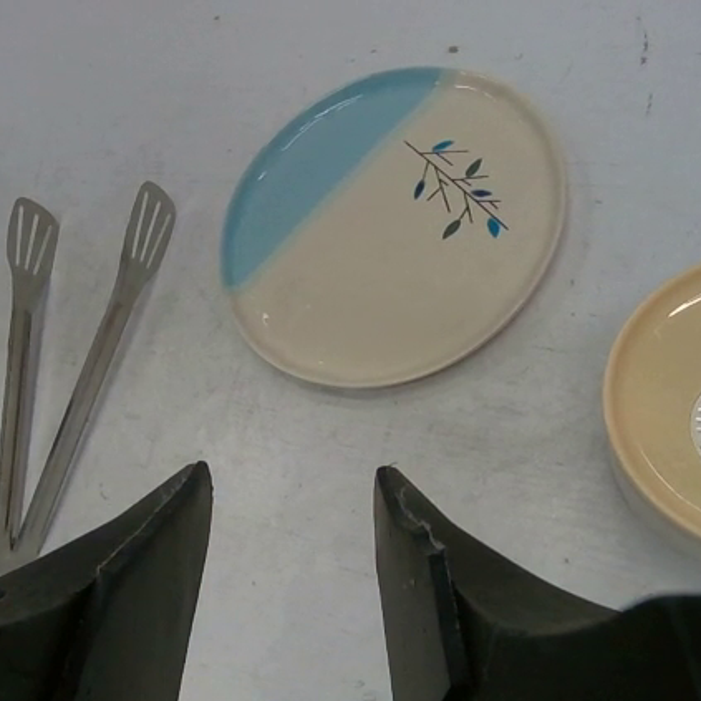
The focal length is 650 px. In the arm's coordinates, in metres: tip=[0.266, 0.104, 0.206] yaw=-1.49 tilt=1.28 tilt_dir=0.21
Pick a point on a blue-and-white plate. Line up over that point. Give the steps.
Blue-and-white plate: at (393, 224)
Spot straight below the gripper: (462, 572)
Error right in the image ≈ -0.023 m
Error up in the image ≈ 0.197 m
Image right, in the arm's axes = (cos(yaw), sin(yaw)) = (cos(-1.49), sin(-1.49)) = (0.081, -0.997)
Image up, in the arm's axes = (-sin(yaw), cos(yaw)) = (0.997, 0.081)
Move = error right · image right + error up · image up = -0.023 · (0.081, -0.997) + 0.197 · (0.997, 0.081) = (0.195, 0.039) m
Goal = tip + move = (0.266, 0.104) + (0.195, 0.039) = (0.461, 0.143) m
Distance to move = √(0.195² + 0.039²) = 0.199 m
Already lined up (within 0.02 m)? 0.199 ≥ 0.02, so no
